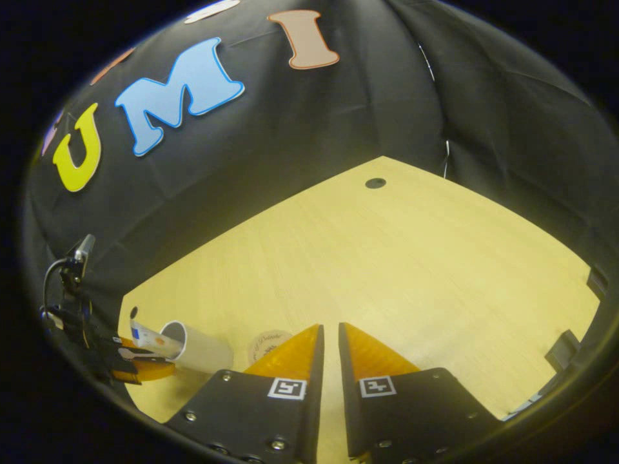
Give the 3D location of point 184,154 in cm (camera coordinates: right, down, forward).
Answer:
(-32.8, -22.7, 43.1)

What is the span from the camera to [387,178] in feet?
1.629

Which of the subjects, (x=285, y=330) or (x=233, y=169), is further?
(x=233, y=169)

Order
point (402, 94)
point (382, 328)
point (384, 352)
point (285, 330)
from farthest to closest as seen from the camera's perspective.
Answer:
point (402, 94) > point (285, 330) > point (382, 328) > point (384, 352)

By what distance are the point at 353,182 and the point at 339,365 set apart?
0.487 metres

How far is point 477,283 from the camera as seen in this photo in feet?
0.651

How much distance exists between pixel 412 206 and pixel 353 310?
0.259 m

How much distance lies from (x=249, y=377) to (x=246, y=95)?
57.3 cm

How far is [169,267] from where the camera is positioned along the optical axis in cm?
54.8

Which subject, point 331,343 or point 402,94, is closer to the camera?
point 331,343

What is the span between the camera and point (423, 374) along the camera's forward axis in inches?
2.32

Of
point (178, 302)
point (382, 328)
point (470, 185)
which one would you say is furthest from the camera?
point (470, 185)

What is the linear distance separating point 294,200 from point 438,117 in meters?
0.552

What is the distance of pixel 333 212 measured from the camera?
0.456m

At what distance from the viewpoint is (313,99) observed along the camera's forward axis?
450mm

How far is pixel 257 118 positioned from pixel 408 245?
47.6 cm

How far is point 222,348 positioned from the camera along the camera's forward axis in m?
0.236

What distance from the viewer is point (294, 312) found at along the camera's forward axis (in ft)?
0.917

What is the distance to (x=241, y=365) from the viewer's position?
226 millimetres

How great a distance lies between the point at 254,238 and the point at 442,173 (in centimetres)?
67.6

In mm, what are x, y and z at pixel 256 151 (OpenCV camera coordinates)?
(-143, -237, 496)

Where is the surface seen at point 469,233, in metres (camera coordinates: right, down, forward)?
(0.256, 0.001, 0.263)

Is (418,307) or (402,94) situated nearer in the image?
(418,307)
